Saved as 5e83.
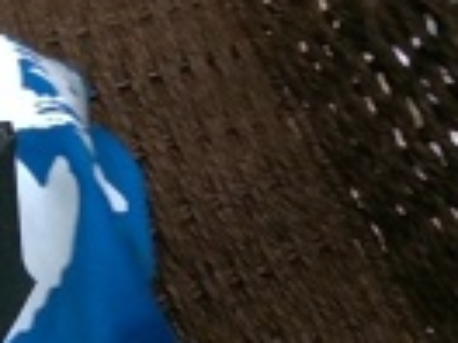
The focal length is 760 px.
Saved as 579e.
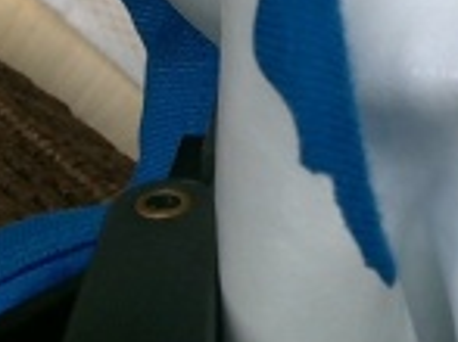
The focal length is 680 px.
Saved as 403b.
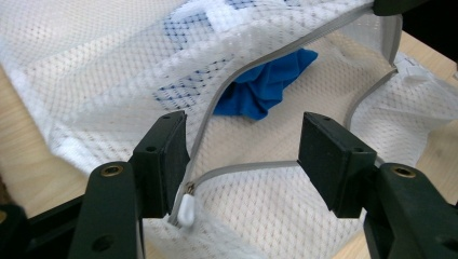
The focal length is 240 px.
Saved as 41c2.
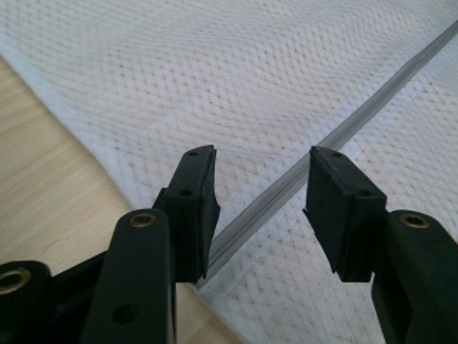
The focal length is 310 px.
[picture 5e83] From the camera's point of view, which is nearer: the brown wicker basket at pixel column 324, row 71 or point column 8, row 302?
point column 8, row 302
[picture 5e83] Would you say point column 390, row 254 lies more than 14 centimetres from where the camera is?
yes
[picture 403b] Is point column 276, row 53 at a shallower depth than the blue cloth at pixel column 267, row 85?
yes
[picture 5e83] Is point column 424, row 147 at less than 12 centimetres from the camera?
no
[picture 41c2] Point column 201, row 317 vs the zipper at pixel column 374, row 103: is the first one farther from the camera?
no
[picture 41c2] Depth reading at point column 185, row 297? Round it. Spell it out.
fourteen centimetres
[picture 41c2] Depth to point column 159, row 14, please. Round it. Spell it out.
twenty-three centimetres
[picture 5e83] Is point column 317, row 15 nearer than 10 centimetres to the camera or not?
no
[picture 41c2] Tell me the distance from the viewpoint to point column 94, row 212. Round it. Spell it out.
fifteen centimetres
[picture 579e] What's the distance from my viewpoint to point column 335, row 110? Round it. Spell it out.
six centimetres
